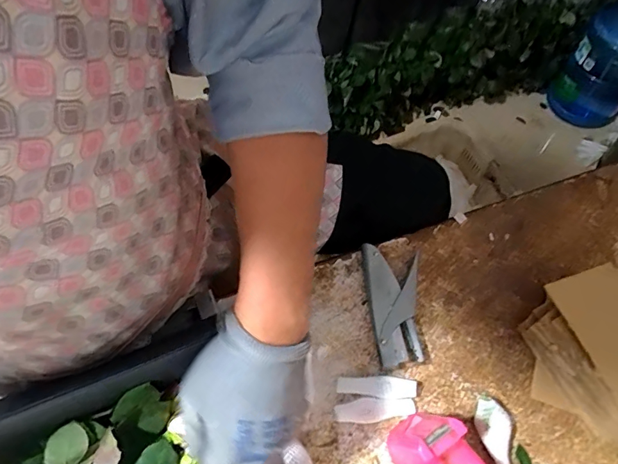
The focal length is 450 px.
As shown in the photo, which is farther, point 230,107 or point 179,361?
point 179,361

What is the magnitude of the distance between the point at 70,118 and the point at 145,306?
211 mm

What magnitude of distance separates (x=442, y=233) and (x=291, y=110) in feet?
1.134

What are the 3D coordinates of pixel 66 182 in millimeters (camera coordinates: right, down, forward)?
(-128, -26, 235)

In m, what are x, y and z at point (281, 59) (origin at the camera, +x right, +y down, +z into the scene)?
(-0.019, -0.121, 0.313)

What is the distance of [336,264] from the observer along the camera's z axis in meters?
0.576

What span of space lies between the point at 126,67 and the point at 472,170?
1201 millimetres

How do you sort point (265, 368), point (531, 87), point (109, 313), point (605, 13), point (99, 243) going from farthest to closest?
point (531, 87)
point (605, 13)
point (109, 313)
point (265, 368)
point (99, 243)

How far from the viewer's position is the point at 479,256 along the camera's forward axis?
23.09 inches

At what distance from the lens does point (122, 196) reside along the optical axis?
28.0 cm

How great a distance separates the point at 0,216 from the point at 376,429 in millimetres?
418

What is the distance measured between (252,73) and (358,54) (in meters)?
1.100

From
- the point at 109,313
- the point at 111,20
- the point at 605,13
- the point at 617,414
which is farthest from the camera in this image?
the point at 605,13

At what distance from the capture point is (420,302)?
1.807 ft

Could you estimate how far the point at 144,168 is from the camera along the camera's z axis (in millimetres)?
297

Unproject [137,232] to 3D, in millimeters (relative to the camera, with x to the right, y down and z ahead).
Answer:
(-123, 1, 320)

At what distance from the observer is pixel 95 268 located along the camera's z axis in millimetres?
292

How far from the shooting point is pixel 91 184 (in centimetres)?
25.5

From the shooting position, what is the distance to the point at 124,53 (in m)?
0.227

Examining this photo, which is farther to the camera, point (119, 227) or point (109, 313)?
point (109, 313)

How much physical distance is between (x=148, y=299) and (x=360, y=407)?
259mm

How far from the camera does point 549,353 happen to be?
494mm

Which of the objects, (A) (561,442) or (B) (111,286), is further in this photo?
(A) (561,442)
